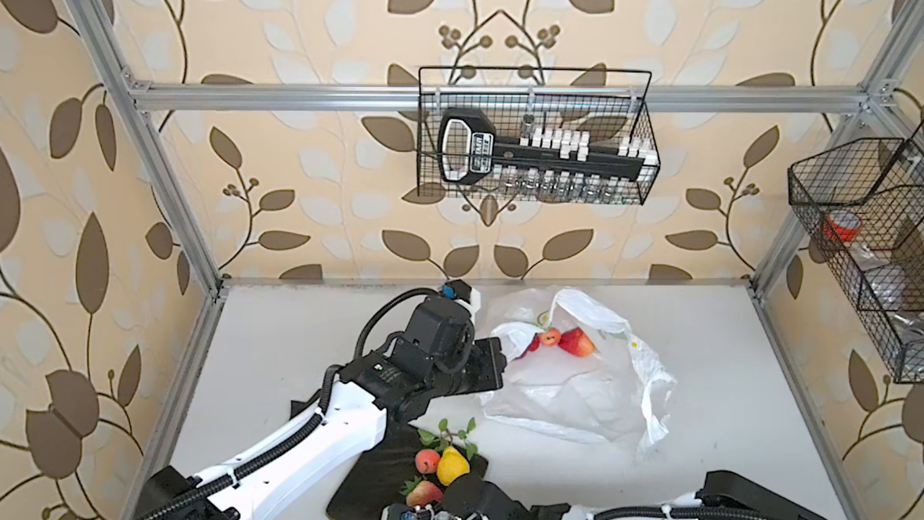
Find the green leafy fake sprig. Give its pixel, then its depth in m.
(442, 439), 0.967 m
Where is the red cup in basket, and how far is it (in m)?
(842, 225), 0.893 m
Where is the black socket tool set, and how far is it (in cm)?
(554, 160), 84.7 cm
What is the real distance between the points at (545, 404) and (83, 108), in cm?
87.4
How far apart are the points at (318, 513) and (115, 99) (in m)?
0.74
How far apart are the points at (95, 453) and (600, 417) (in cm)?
82.0
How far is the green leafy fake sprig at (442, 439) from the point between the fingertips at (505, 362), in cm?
22.1
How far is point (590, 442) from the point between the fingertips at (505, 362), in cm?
19.1
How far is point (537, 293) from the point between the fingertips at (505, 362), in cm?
21.7
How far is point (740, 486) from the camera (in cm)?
50.5
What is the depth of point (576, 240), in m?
1.18
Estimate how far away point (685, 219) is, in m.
1.13
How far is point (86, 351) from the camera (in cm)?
86.9
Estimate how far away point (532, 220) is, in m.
1.14
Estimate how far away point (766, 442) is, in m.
0.99
